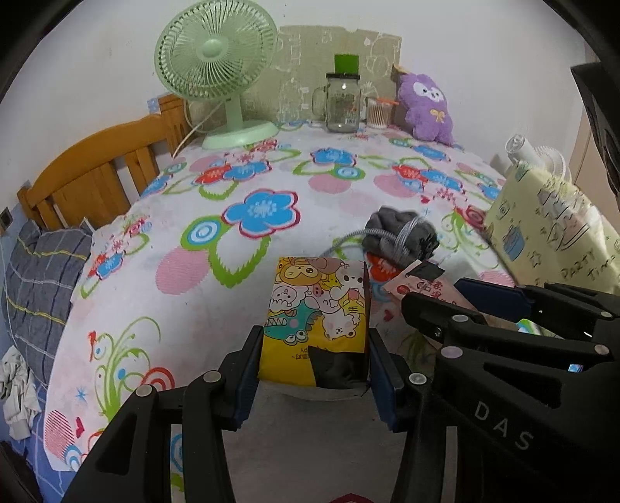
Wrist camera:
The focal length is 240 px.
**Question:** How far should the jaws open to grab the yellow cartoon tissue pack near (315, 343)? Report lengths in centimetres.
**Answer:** Close to 4.7 centimetres.

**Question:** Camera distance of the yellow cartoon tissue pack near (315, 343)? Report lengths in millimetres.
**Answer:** Estimated at 99 millimetres.

